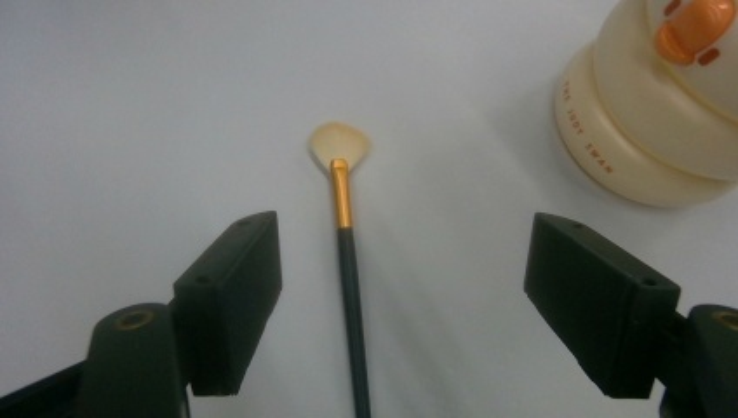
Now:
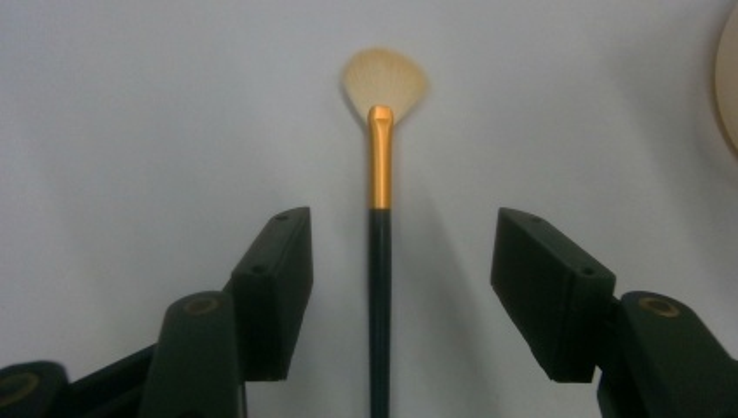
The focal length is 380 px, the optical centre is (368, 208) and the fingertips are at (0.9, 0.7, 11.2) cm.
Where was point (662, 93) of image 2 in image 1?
[531, 140]
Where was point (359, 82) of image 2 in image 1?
[321, 144]
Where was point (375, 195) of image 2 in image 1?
[339, 220]
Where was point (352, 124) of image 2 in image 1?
[318, 174]
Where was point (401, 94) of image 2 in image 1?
[352, 151]
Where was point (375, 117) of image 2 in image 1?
[334, 166]
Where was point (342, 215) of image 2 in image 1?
[314, 239]
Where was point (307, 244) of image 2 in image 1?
[272, 249]
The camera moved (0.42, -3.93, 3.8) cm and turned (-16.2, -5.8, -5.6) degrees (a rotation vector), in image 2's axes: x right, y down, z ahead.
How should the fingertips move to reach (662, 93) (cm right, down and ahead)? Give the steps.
Match in image 1: (531, 140)
Lens distortion: small
With the camera's turn undone = (531, 140) rotated by (16.2, 5.8, 5.6) degrees = (610, 34)
Parallax in y = 34 - 93 = -59 px
Pixels from centre = 34 - 208 = -174 px
Depth = (focal length * move down - pixels from centre * move ahead) / parallax = (380 * (-3.93) - (-174) * 3.8) / (-59) = (-1493.4 - (-661.2)) / (-59) = -832.2 / (-59) = 14.1 cm
Right of the camera = (x - centre x) * depth / focal length = (662 - 368) * 14.1 / 380 = 10.9 cm
Down from the camera = (y - centre y) * depth / focal length = (93 - 208) * 14.1 / 380 = -4.3 cm
Offset = (right, down, depth) - fingertips = (10.9, -4.3, 14.1) - (0.9, 0.7, 11.2) = (10.0, -5.0, 2.9) cm
Would closing now pinch that exact spot? no
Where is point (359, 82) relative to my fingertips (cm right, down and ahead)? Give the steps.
Match in image 1: (321, 144)
Lens distortion: small
With the camera's turn undone = (321, 144) rotated by (16.2, 5.8, 5.6) degrees = (370, 23)
Parallax in y = 23 - 82 = -59 px
Pixels from centre = 23 - 208 = -185 px
Depth = (focal length * move down - pixels from centre * move ahead) / parallax = (380 * (-3.93) - (-185) * 3.8) / (-59) = (-1493.4 - (-703)) / (-59) = -790.4 / (-59) = 13.4 cm
Right of the camera = (x - centre x) * depth / focal length = (359 - 368) * 13.4 / 380 = -0.3 cm
Down from the camera = (y - centre y) * depth / focal length = (82 - 208) * 13.4 / 380 = -4.4 cm
Offset = (right, down, depth) - fingertips = (-0.3, -4.4, 13.4) - (0.9, 0.7, 11.2) = (-1.2, -5.1, 2.2) cm
Would closing now pinch that exact spot? no
